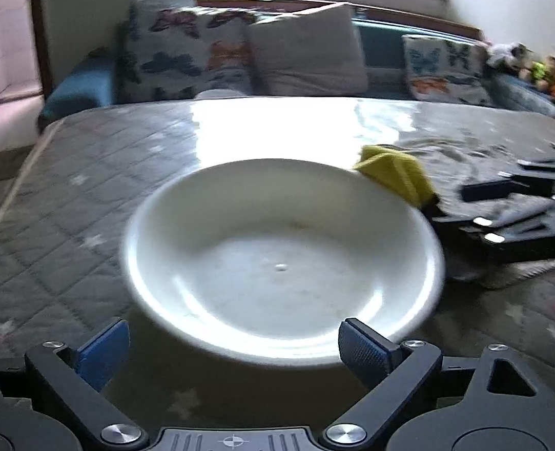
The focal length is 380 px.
Q1. How far from the camera would you say the yellow cloth at (394, 175) is, in inches? Roughly is fine. Reply in plain English.
A1. It's 13 inches away.

Q2. Distance of the point at (185, 299) from camera < 22 inches?
A2. yes

Q3. Can you tell me whether the point at (133, 134) or the white shallow bowl at (282, 254) is closer to the camera? Reply in plain English.
A3. The white shallow bowl at (282, 254) is nearer the lens.

Q4. which is nearer, the point at (139, 396) or the point at (157, 233)
Reply in plain English.
A4. The point at (139, 396) is nearer the lens.

Q5. Determine whether the point at (182, 394) is positioned at a distance of less than 13 inches from the camera.
A5. yes

Q6. What distance is the point at (213, 379) from the camera at, in inches? Roughly is fine. Reply in plain English.
A6. 9 inches, roughly.

Q7. From this vantage point, how far off is the point at (120, 74), in inches? Roughly is fine. Reply in plain English.
A7. 61 inches from the camera.

